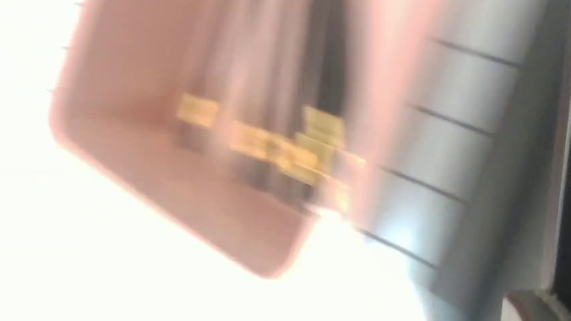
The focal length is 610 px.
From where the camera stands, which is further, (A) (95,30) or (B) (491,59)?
(A) (95,30)

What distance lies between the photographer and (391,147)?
1.090 ft

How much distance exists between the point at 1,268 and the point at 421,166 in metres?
0.37

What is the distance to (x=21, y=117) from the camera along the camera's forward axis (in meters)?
0.53

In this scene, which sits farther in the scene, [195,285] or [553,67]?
[195,285]

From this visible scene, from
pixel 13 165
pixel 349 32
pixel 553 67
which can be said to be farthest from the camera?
pixel 13 165

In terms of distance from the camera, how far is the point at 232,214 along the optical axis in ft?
1.20

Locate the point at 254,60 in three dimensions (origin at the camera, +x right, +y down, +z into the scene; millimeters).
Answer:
(-20, -64, 397)

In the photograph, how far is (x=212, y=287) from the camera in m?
0.39

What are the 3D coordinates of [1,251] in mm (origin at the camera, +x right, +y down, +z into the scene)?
(-233, 76, 515)

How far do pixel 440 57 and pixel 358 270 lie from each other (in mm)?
124

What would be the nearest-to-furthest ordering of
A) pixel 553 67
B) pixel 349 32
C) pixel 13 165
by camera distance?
pixel 553 67 < pixel 349 32 < pixel 13 165

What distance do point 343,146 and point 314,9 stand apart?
90 millimetres

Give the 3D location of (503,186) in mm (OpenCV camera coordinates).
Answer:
(108, 13, 298)

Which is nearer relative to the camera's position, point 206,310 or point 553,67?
point 553,67

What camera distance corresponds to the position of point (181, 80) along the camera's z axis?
0.43 m

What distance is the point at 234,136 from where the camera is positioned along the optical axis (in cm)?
39.6

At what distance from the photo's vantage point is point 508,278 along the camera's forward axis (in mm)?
290

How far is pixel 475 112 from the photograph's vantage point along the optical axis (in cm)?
31.2

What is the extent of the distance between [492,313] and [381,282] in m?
0.06

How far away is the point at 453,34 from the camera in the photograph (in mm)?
323

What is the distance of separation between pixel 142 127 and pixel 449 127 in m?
0.22

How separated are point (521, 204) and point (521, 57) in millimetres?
74
